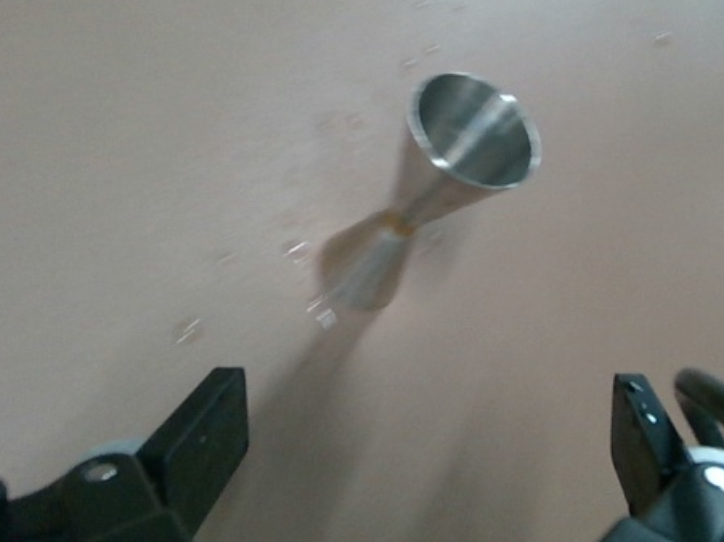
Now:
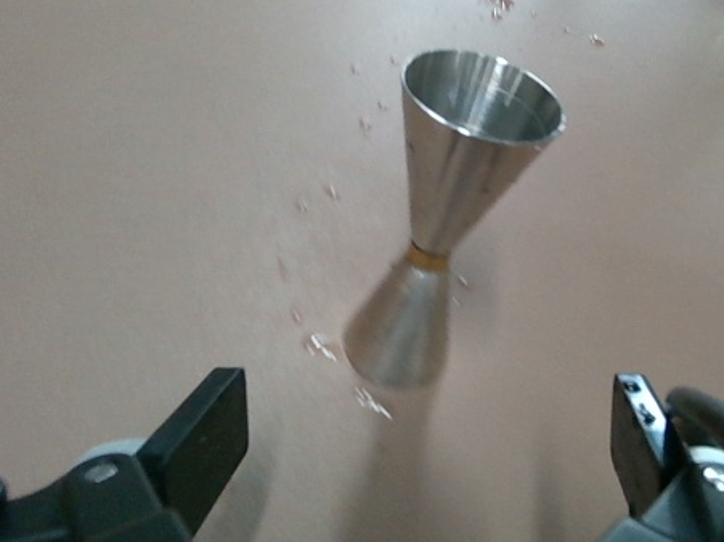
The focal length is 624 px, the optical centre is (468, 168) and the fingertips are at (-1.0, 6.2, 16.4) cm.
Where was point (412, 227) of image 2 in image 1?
[394, 197]
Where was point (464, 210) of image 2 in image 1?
[430, 210]
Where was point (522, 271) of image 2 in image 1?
[487, 245]
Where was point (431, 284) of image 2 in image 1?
[394, 243]
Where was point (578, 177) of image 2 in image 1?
[578, 173]
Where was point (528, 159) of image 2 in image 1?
[491, 194]
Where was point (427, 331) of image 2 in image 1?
[383, 273]
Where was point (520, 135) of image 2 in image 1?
[490, 177]
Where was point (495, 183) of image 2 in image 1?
[459, 201]
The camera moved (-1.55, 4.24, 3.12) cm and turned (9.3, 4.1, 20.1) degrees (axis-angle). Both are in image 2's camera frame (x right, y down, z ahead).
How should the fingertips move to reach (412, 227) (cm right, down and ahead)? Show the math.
Same point in image 1: (394, 197)
Lens distortion: small
With the camera's turn undone = (394, 197) rotated by (-9.3, -4.1, -20.1) degrees = (380, 332)
Parallax in y = 332 − 227 = 105 px
Pixels from centre = 332 − 168 = 164 px
Depth = (focal length × move down − pixels from centre × move ahead) / parallax = (624 × 4.24 − 164 × 3.12) / 105 = (2645.76 − 511.68) / 105 = 2134.08 / 105 = 20.3 cm
Right of the camera = (x − centre x) × depth / focal length = (412 − 468) × 20.3 / 624 = -1.8 cm
Down from the camera = (y − centre y) × depth / focal length = (227 − 168) × 20.3 / 624 = 1.9 cm
Offset = (right, down, depth) − fingertips = (-1.8, 1.9, 20.3) − (-1.0, 6.2, 16.4) = (-0.8, -4.3, 3.9) cm
Would closing now pinch that exact spot? no
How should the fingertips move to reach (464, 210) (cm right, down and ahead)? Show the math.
Same point in image 1: (430, 210)
Lens distortion: small
With the camera's turn undone = (430, 210) rotated by (-9.3, -4.1, -20.1) degrees = (420, 331)
Parallax in y = 331 − 210 = 121 px
Pixels from centre = 331 − 168 = 163 px
Depth = (focal length × move down − pixels from centre × move ahead) / parallax = (624 × 4.24 − 163 × 3.12) / 121 = (2645.76 − 508.56) / 121 = 2137.2 / 121 = 17.7 cm
Right of the camera = (x − centre x) × depth / focal length = (464 − 468) × 17.7 / 624 = -0.1 cm
Down from the camera = (y − centre y) × depth / focal length = (210 − 168) × 17.7 / 624 = 1.2 cm
Offset = (right, down, depth) − fingertips = (-0.1, 1.2, 17.7) − (-1.0, 6.2, 16.4) = (0.9, -5.0, 1.3) cm
Would closing now pinch that exact spot? no
